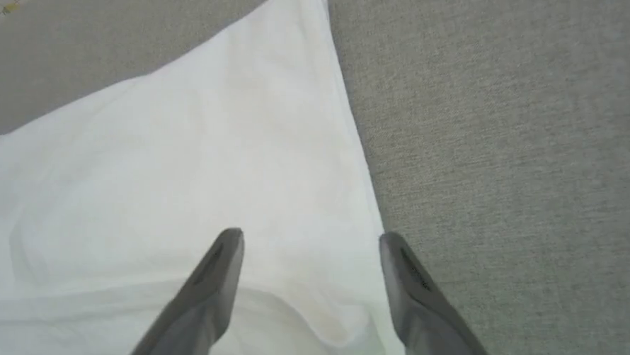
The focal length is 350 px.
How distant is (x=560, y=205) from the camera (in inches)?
5.13

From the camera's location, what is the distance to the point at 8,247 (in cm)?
19.6

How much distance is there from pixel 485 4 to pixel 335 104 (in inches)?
3.37

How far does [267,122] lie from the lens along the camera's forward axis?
157mm

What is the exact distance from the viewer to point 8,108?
0.284 meters

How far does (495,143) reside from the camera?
0.147 m

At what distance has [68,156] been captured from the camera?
0.641 ft

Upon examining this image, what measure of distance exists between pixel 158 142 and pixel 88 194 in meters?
0.049

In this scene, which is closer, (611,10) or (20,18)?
(611,10)

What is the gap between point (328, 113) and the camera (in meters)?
0.151

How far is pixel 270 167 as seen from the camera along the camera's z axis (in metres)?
0.153

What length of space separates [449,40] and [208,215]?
0.451ft

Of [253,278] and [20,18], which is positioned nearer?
[253,278]

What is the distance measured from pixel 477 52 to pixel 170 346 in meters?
0.166

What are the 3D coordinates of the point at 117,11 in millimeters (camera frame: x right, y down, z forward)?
(-148, -125, 260)

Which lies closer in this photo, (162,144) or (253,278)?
(253,278)

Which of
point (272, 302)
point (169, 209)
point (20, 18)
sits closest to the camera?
point (272, 302)

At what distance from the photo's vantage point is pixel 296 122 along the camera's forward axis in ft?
0.502

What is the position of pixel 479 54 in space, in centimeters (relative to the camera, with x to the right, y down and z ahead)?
(7.3, -5.4, 16.1)

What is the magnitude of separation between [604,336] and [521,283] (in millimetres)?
29

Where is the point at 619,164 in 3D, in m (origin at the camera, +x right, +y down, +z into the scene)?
(0.108, -0.004, 0.126)

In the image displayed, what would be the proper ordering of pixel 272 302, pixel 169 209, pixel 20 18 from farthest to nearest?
pixel 20 18 → pixel 169 209 → pixel 272 302

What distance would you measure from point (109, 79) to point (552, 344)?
0.279 m
